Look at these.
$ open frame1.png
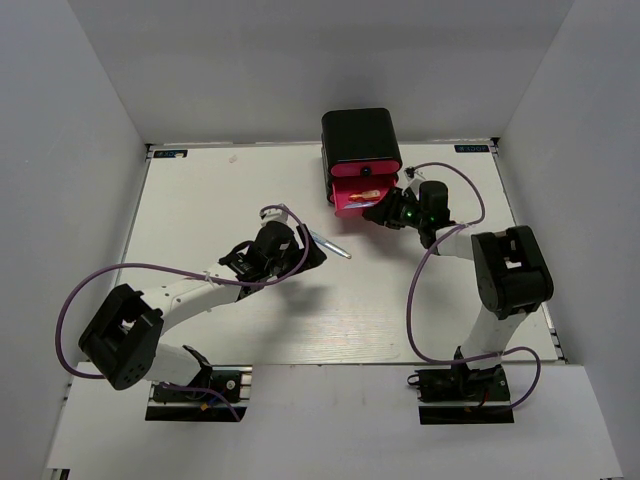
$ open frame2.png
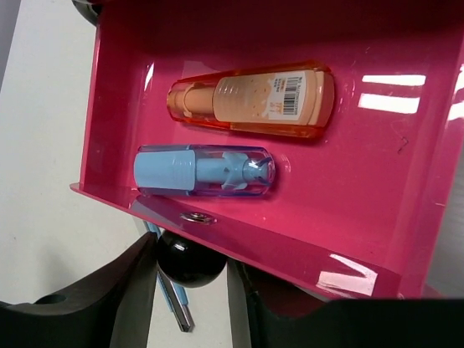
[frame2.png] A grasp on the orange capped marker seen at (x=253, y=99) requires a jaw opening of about 26 mm.
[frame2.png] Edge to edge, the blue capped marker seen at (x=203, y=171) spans 21 mm.
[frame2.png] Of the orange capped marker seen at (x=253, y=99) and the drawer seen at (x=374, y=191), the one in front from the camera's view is the drawer.
